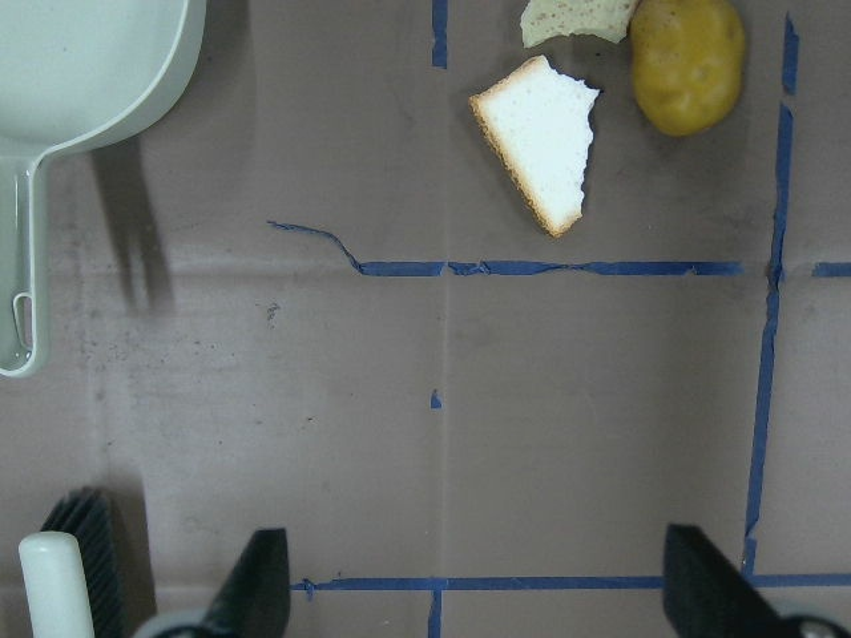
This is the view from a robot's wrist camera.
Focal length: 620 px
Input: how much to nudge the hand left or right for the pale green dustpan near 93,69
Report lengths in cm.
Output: Taken left-right from the claw, the pale green dustpan near 93,69 is located 23.5 centimeters left.
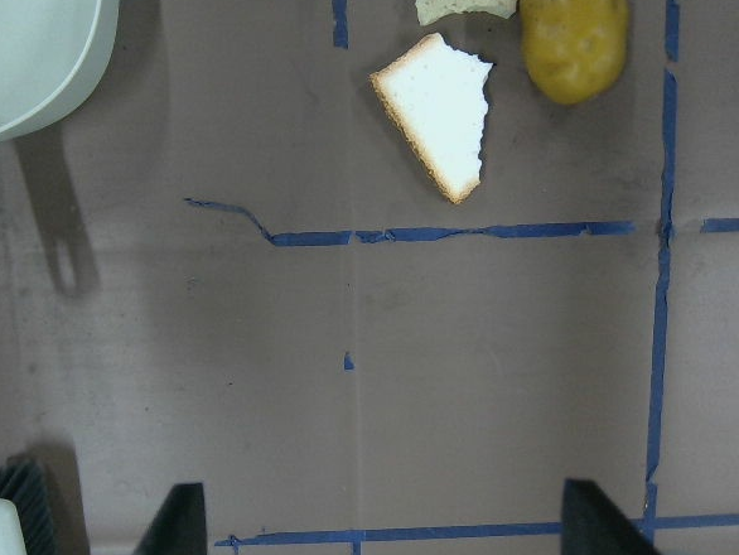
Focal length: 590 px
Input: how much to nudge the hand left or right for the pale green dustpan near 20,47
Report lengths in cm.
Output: Taken left-right from the claw, the pale green dustpan near 20,47 is located 23.7 centimeters left.
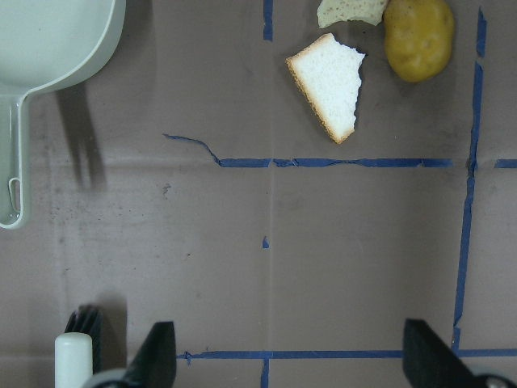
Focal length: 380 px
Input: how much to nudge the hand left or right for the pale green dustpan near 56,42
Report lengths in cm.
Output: Taken left-right from the claw, the pale green dustpan near 56,42 is located 23.5 centimeters left.
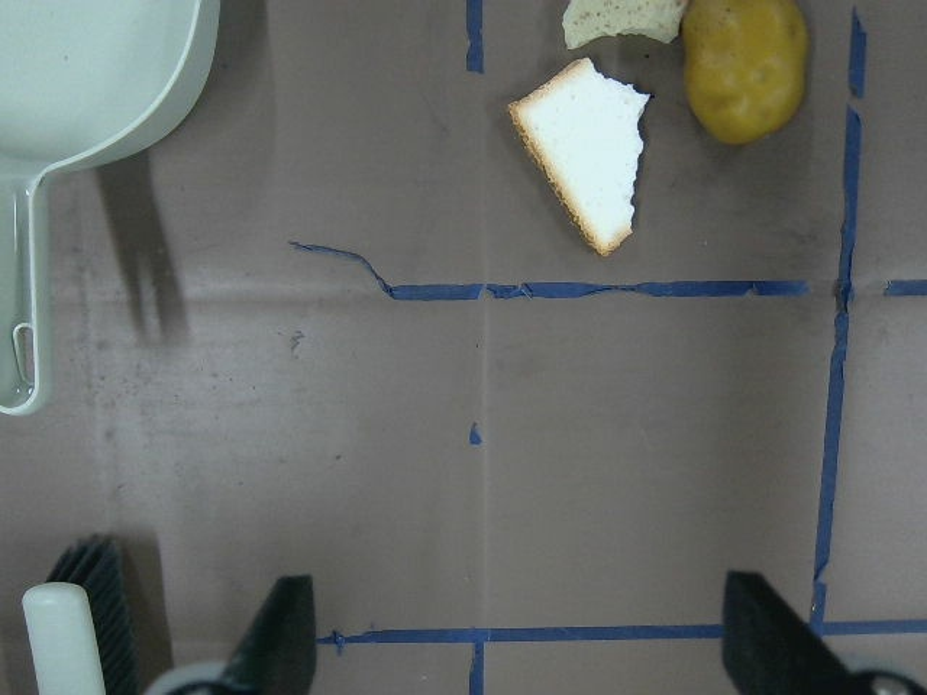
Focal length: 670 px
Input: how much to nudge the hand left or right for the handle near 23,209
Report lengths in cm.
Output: Taken left-right from the claw, the handle near 23,209 is located 24.9 centimeters left.
